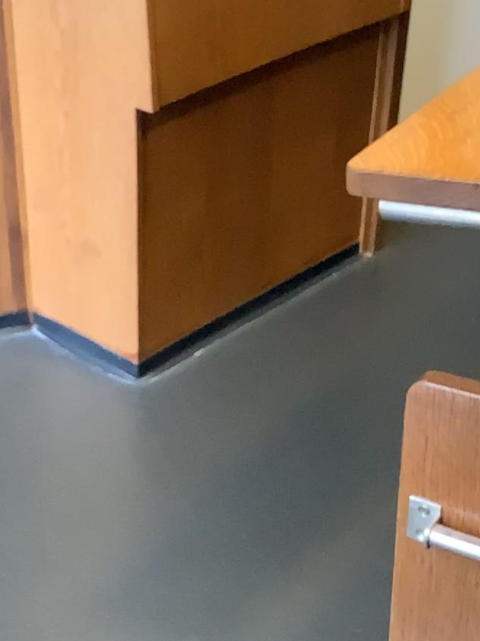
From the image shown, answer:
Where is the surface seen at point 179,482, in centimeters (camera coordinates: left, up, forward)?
(9, -24, 181)

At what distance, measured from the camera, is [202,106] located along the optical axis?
1953mm

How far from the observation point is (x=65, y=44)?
6.06 feet

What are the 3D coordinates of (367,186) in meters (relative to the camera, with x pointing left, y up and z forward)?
(-0.10, 0.10, 0.93)

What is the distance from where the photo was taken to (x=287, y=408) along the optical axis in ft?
6.55

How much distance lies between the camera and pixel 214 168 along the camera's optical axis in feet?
6.67

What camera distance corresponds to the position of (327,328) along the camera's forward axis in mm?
2231

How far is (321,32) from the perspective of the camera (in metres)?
2.07

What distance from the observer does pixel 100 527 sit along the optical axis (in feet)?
5.62

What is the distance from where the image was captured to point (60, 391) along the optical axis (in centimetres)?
201

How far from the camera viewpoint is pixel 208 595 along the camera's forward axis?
1598 millimetres
